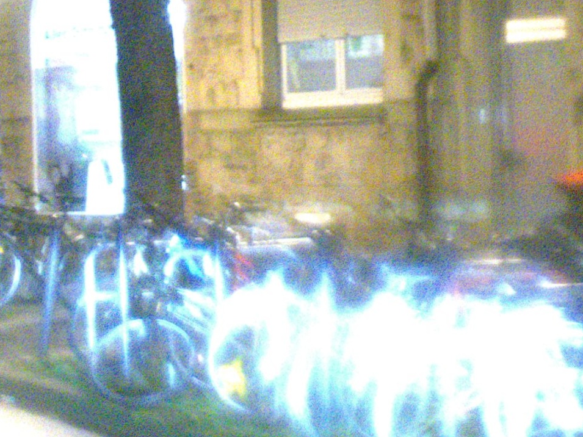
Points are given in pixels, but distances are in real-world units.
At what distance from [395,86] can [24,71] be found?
6.19 m

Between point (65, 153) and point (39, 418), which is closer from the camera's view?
point (39, 418)

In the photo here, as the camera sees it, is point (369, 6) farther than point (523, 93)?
Yes

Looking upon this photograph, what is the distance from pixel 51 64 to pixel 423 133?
6644 mm

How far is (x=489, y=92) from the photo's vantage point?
1843cm

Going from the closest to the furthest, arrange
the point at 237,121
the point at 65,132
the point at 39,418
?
the point at 39,418, the point at 237,121, the point at 65,132

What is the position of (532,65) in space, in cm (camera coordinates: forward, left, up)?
(1835, -211, 134)

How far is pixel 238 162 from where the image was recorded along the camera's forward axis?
70.5ft

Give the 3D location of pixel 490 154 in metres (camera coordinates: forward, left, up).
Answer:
(18.48, -1.76, 0.56)

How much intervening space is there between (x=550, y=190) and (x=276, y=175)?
360cm

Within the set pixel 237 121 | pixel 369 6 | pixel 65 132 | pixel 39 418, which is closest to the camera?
pixel 39 418

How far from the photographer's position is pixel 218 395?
11.3m

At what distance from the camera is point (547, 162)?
61.3 ft

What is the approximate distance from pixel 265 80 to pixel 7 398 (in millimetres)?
8099

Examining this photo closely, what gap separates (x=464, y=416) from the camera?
8.81m

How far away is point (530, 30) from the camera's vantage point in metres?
18.2

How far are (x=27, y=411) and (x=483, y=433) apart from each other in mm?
4830

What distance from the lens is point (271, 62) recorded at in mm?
21149

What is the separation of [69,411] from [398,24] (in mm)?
7711

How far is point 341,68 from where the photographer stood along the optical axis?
2064 cm

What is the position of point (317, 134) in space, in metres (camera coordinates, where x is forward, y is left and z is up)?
(20.36, -0.25, 0.81)

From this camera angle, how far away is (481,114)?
18.5 metres
